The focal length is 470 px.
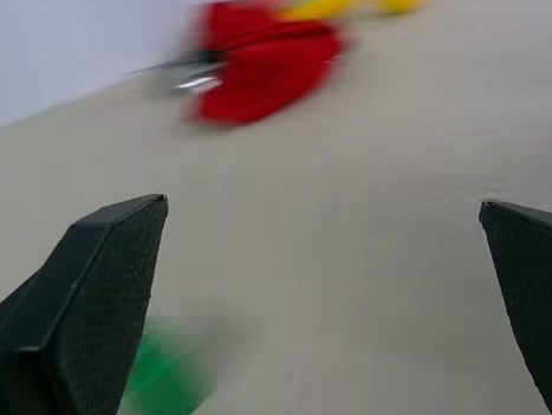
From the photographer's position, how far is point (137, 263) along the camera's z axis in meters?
0.09

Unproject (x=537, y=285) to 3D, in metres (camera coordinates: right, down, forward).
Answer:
(0.046, 0.014, 0.080)

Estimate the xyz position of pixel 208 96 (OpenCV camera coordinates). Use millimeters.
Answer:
(-72, -119, 496)

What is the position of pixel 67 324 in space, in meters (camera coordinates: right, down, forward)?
(-0.027, 0.015, 0.062)

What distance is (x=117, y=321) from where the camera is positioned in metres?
0.08

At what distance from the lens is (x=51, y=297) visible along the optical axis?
0.06m

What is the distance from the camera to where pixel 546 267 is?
7.7 cm

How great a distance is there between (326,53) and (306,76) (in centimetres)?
4.3

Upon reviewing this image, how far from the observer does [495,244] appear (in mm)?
96

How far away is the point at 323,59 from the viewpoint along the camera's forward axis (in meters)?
0.50

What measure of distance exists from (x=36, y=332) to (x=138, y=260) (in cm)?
2.9

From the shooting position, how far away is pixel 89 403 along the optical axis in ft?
0.23

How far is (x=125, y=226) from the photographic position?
0.262 ft

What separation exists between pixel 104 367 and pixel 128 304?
1.2 cm

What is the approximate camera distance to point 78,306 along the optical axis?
0.06m

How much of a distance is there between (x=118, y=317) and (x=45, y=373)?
0.02m
